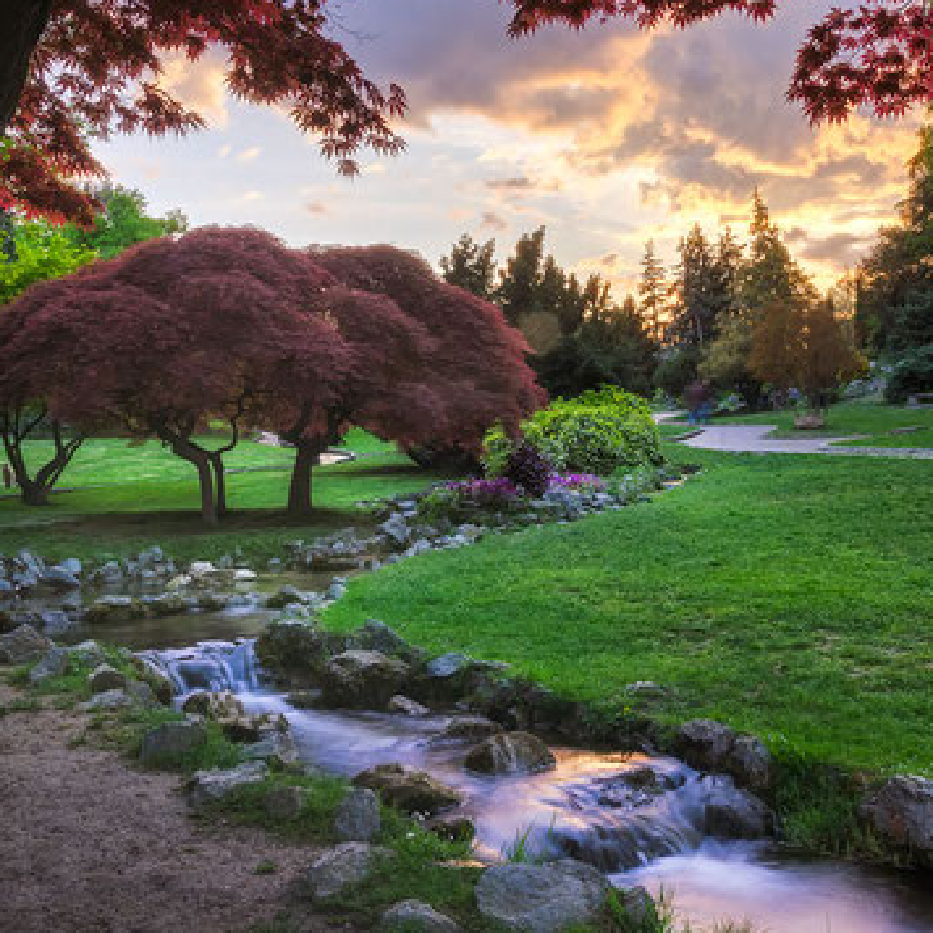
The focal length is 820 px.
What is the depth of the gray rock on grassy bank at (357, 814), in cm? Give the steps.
Edge pixels: (357, 787), (357, 841)
Actual size ≈ 21.9 cm
Apparent size = 841 - 787 = 54 px
Distance = focal length * actual size / apparent size = 820 * 21.9 / 54 = 332.6 cm
